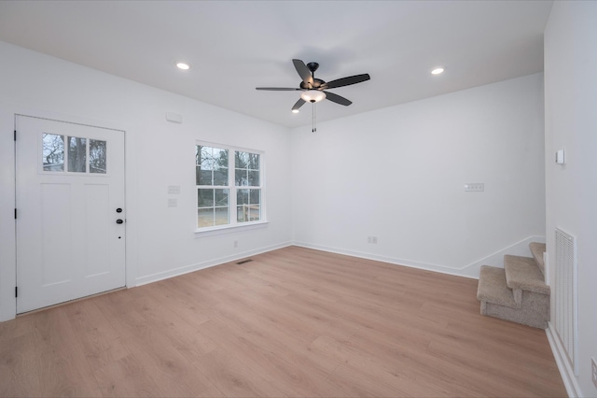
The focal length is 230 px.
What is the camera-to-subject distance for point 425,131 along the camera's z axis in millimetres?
3988

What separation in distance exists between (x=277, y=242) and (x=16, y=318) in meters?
3.98

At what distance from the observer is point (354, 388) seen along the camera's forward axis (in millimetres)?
1576

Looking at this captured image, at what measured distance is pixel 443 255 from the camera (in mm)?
3834

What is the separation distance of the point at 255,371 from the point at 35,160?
3.31 meters

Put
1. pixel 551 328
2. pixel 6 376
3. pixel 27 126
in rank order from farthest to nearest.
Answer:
pixel 27 126 → pixel 551 328 → pixel 6 376

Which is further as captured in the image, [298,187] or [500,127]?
[298,187]

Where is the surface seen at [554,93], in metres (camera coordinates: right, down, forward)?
(2.20, -0.90, 1.99)

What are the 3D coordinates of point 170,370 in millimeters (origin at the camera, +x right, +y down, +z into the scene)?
(-967, 1291, 1749)

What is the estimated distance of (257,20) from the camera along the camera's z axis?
7.09 feet

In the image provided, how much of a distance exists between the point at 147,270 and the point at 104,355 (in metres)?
1.68

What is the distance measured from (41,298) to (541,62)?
6572mm

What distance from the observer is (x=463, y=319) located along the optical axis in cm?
243

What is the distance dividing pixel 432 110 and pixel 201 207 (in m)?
4.38

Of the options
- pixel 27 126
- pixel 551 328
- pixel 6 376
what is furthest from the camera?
pixel 27 126

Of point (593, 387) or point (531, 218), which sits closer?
point (593, 387)

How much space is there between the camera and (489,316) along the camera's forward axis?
97.5 inches

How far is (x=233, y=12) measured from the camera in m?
2.07

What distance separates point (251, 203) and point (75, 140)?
2977 millimetres

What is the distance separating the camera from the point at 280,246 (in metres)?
5.61

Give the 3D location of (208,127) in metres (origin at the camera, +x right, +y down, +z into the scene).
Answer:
(-1.63, -1.30, 4.21)

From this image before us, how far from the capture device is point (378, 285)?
3.34 metres

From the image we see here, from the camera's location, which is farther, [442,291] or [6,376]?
[442,291]
